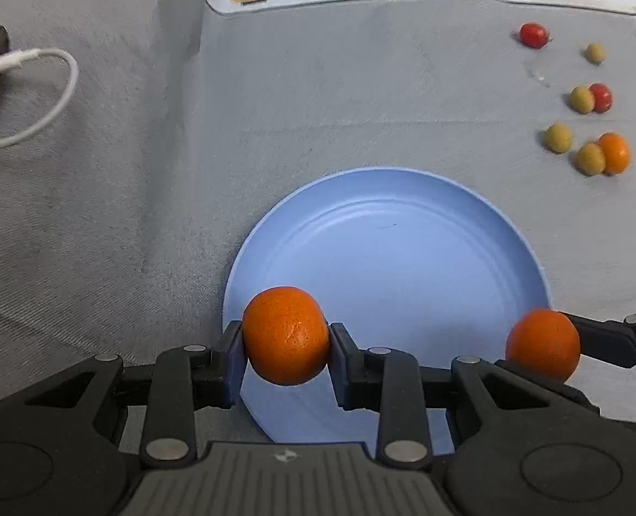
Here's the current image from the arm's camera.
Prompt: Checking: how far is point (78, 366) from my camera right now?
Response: 3.3 inches

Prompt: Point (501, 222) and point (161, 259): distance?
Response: 8.5 inches

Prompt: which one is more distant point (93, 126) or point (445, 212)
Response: point (445, 212)

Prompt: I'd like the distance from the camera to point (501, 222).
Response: 9.7 inches

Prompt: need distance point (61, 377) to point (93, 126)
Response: 6.5 inches

